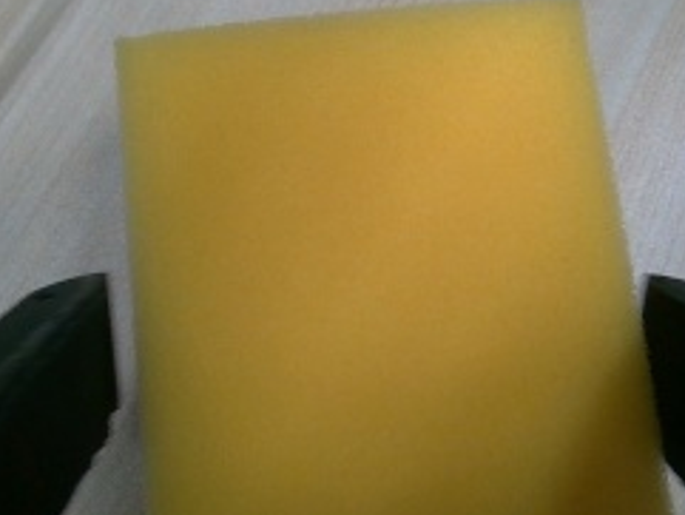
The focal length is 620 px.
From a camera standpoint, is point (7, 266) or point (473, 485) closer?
point (473, 485)

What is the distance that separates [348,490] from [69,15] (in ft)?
0.345

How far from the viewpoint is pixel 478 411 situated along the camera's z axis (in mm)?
81

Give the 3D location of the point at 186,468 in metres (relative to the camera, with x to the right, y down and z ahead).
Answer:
(-0.021, 0.028, 0.082)

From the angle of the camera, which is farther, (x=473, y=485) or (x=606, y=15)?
(x=606, y=15)

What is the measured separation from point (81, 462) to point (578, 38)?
0.302ft

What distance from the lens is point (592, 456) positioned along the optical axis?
0.273 feet

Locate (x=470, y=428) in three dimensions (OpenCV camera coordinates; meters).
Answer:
(0.017, 0.022, 0.081)

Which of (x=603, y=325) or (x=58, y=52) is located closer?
(x=603, y=325)

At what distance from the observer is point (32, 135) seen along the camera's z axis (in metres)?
0.116

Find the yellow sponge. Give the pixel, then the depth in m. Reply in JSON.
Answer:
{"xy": [376, 305], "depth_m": 0.082}

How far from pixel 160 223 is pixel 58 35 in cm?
6.1

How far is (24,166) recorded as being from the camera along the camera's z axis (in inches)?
4.54

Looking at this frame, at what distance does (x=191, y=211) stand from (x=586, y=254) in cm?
5.6

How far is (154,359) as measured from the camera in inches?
3.14

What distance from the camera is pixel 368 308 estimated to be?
0.082 metres

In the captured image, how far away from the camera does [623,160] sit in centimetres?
12.5

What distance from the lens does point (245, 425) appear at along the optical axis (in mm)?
81
